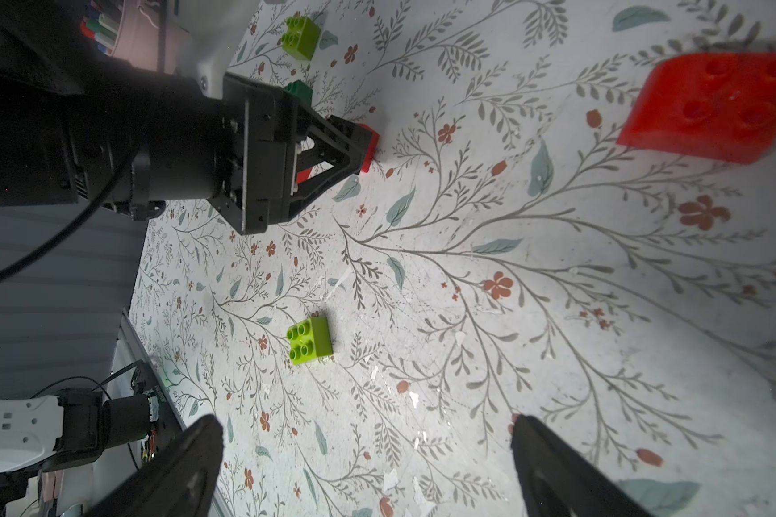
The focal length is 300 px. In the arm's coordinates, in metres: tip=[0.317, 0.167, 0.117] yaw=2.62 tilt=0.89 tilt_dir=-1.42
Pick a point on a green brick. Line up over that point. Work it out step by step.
Green brick: at (308, 335)
Going straight down, the gripper lands at: (484, 382)
Error right in the image ~ -0.140 m
Error up in the image ~ 0.022 m
Image right, in the arm's axes = (cos(yaw), sin(yaw)) = (cos(2.62), sin(2.62)) = (-0.867, 0.498)
Image up, in the arm's axes = (-sin(yaw), cos(yaw)) = (-0.498, -0.867)
Move = error right * image right + error up * image up = -0.140 * (-0.867, 0.498) + 0.022 * (-0.498, -0.867) = (0.110, -0.089) m
Goal = tip + move = (0.317, 0.167) + (0.110, -0.089) = (0.427, 0.078) m
Distance to move = sqrt(0.110**2 + (-0.089)**2) = 0.141 m
Lined up to begin with (within 0.02 m)? 0.141 >= 0.02, so no
